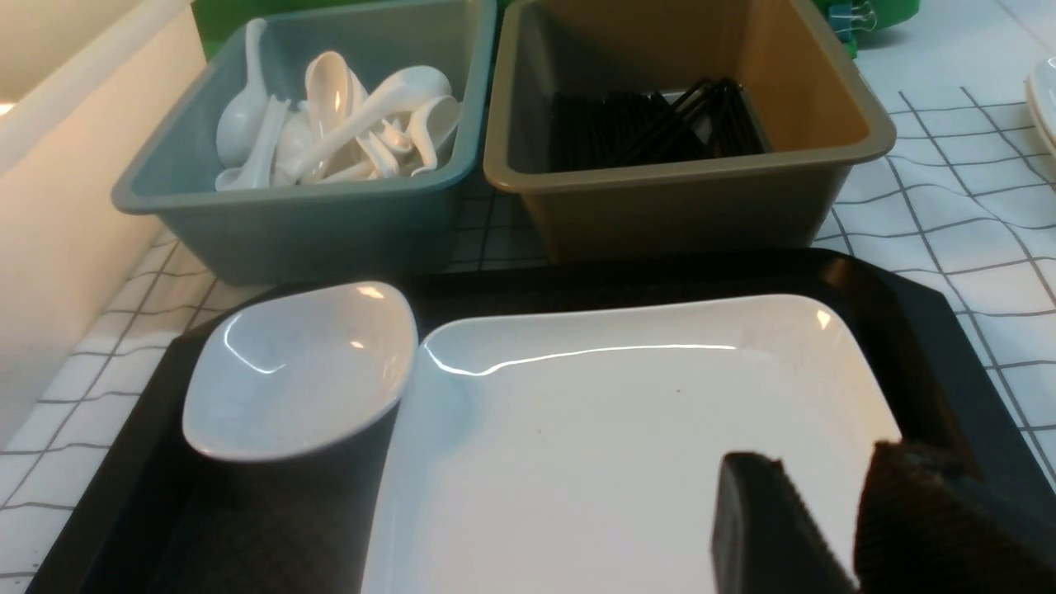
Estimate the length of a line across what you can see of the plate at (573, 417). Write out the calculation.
True span ≈ 25.4 cm
Opposite edges: (384, 472), (898, 430)
Span in the image = sqrt((898 - 384)^2 + (472 - 430)^2) = 516 px
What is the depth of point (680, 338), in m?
0.437
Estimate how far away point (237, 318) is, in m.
0.456
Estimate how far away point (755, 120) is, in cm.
62.0
